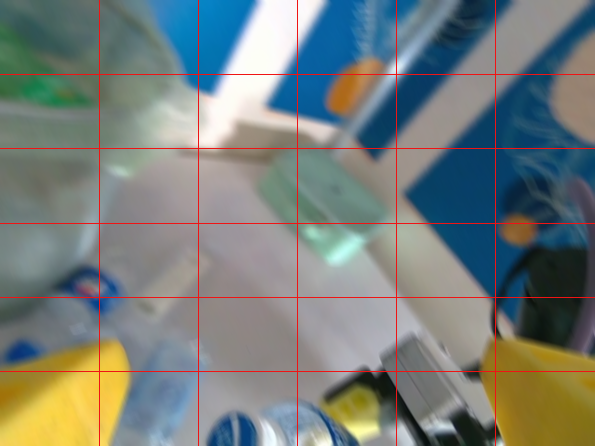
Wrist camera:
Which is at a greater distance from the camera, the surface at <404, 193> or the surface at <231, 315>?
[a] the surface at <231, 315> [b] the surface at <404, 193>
[b]
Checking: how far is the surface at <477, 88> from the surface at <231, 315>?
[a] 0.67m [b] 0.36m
[a]
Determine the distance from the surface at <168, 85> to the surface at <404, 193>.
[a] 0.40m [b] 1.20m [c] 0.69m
[c]
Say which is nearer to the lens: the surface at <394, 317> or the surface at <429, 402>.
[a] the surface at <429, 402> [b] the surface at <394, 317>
[a]
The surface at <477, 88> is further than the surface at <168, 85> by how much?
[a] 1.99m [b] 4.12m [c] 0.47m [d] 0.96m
[c]
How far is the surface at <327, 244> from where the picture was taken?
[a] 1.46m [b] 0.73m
[b]
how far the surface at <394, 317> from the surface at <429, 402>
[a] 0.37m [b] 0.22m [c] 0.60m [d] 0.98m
[c]
